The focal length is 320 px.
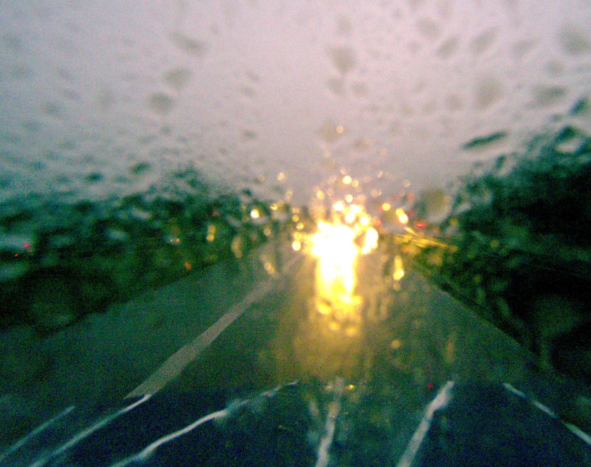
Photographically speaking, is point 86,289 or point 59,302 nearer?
point 59,302

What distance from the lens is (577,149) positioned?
31103mm

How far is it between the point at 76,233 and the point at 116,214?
3734mm

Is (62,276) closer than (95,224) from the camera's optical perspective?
Yes

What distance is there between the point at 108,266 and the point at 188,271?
5204mm

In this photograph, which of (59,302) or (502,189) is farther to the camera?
(502,189)

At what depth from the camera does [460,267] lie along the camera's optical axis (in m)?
8.36

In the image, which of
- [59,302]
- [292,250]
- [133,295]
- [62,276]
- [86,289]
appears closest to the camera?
[133,295]

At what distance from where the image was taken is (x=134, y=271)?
13.2m

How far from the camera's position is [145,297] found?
8.14 metres

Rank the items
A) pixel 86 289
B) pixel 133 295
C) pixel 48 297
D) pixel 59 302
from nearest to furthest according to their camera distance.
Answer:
pixel 133 295 → pixel 59 302 → pixel 48 297 → pixel 86 289

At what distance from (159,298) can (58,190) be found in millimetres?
35608

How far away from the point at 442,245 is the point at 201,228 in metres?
35.5

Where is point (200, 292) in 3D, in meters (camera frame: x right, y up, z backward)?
(-2.21, -1.41, -8.39)

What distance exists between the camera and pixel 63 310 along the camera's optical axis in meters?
7.71

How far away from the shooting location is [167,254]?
60.0ft

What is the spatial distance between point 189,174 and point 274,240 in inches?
954

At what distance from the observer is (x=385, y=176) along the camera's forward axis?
9.87 ft

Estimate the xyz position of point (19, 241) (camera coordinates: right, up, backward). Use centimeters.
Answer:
(-1841, -45, -2510)

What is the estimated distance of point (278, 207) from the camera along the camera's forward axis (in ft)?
221

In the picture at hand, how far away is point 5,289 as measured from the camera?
1124 cm

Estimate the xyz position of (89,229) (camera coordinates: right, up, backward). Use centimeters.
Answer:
(-2018, 54, -3594)

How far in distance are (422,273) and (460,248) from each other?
56.4 inches
